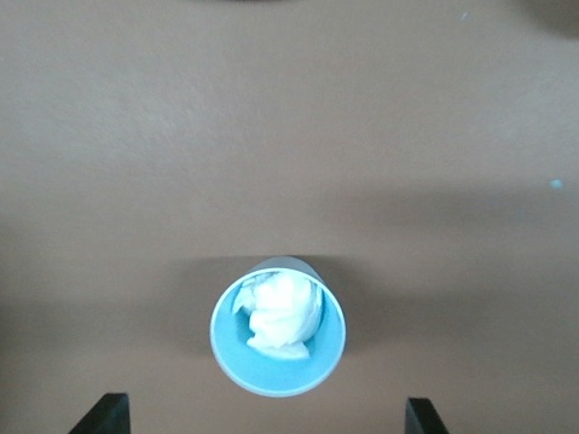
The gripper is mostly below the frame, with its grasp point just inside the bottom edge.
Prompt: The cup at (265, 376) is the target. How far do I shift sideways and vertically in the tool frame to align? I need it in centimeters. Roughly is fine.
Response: 1 to the left and 3 down

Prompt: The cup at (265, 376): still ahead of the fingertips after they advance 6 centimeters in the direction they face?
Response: Yep.

